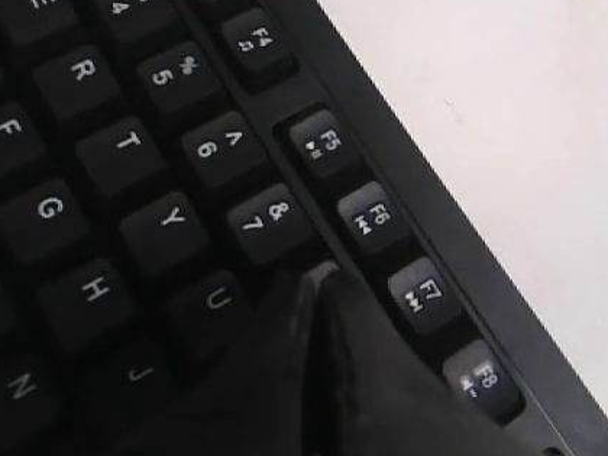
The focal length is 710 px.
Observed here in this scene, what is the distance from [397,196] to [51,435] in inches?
3.20

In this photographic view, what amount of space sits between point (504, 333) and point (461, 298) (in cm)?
1.1

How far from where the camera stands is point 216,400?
0.255 ft

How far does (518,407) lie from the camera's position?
0.146 m

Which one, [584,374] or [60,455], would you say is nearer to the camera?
[60,455]

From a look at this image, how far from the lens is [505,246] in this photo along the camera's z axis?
181mm

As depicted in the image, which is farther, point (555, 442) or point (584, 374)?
point (584, 374)

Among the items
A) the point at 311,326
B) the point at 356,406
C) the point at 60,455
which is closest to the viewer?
the point at 356,406

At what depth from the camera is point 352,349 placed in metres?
0.090

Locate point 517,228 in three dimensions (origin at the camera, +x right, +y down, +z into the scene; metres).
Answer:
(0.054, 0.000, 0.182)

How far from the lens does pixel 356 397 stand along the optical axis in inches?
3.11

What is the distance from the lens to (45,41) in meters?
0.150

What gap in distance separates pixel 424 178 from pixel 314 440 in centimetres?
6.6

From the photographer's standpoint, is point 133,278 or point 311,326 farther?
point 133,278

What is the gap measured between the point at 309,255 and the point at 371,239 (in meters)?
0.013

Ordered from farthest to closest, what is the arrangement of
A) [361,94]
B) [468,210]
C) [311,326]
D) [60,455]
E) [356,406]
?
[468,210] > [361,94] > [60,455] > [311,326] > [356,406]

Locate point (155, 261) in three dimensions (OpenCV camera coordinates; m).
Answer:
(-0.029, 0.006, 0.142)

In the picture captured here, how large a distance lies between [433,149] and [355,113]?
3.5 centimetres

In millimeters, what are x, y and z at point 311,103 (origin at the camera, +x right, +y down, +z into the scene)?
(2, -28, 157)

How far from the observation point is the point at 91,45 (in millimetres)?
150

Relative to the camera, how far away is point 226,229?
146mm

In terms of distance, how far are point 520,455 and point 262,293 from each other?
8.2cm

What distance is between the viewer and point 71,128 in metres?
0.147
